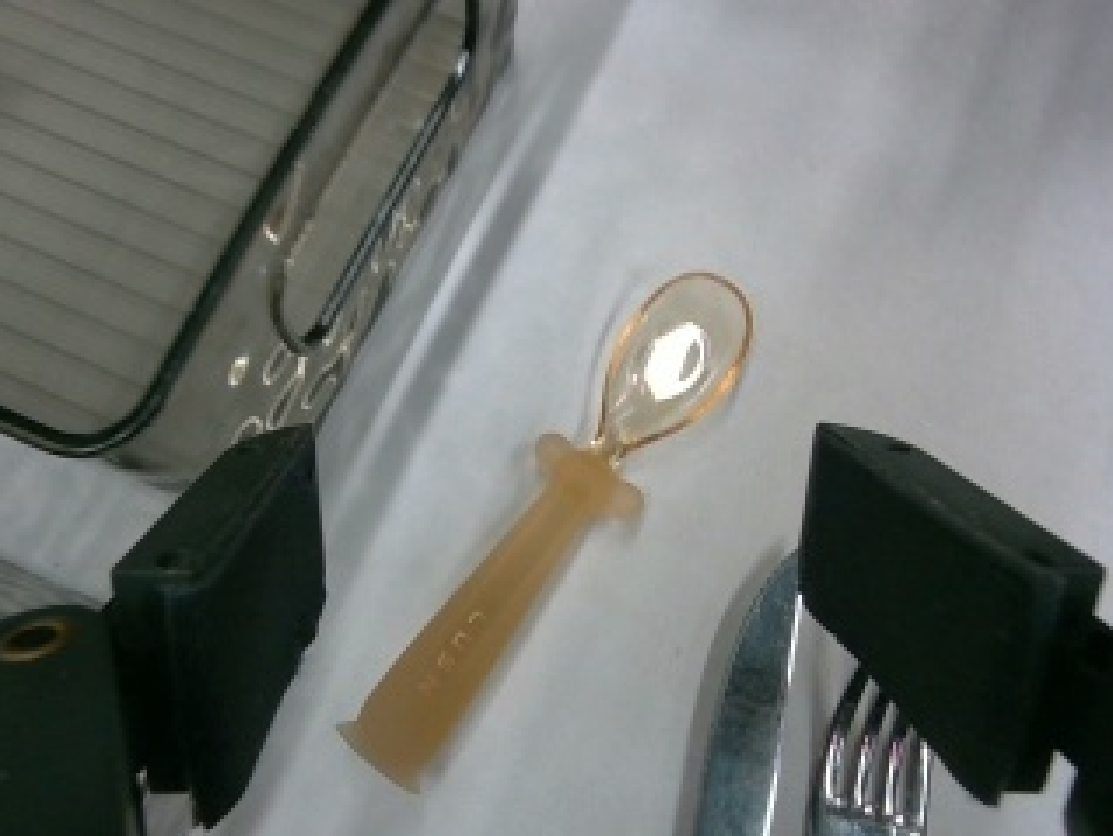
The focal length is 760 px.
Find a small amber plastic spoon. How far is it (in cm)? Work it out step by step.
Location: (677, 358)
Endpoints: (372, 764), (731, 286)
Apparent size = √((731 - 372)² + (764 - 286)²) = 598 px
True size ≈ 13.9 cm
Depth = focal length · true size / apparent size = 760 · 13.9 / 598 = 17.7 cm
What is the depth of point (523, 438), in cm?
18.1
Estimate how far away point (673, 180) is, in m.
0.202
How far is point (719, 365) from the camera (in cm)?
18.7
